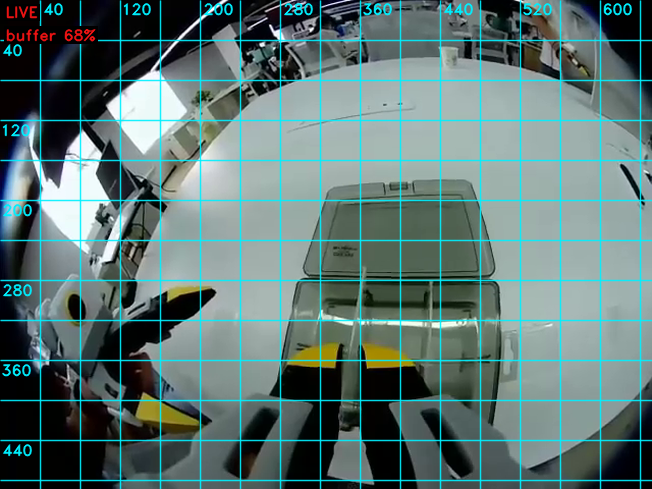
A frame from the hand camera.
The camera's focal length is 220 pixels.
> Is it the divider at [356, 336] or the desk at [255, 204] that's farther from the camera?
The desk is farther.
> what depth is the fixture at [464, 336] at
Close to 155 mm.
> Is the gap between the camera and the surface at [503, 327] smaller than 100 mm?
Nope
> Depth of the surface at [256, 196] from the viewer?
348 mm or so.
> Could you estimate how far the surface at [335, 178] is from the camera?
It's roughly 304 mm from the lens.
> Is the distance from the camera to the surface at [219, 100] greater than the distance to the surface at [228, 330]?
Yep
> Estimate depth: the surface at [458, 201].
Maybe 196 mm.
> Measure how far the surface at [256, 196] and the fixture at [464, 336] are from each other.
Around 364 mm.
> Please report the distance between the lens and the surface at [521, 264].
The depth is 164 mm.
